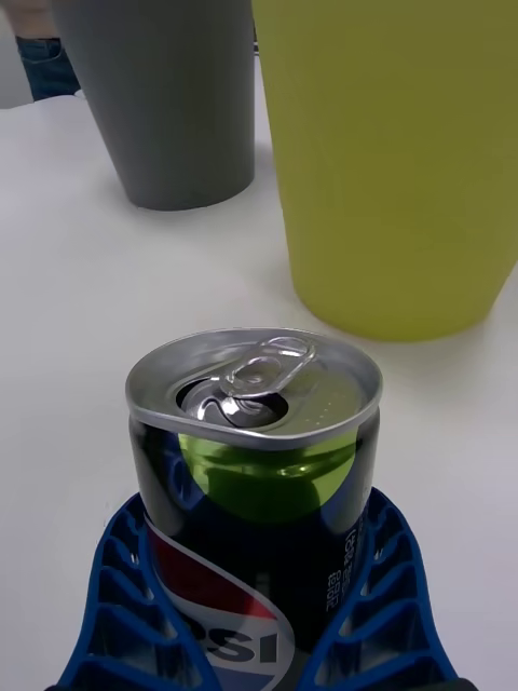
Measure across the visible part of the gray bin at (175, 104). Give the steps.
True span ≈ 15.8 cm
Edges: (90, 105), (253, 105)
Span in pixels = 253 - 90 = 163 px
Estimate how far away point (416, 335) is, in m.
0.28
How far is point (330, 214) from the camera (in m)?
0.23
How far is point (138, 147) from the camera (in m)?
0.41
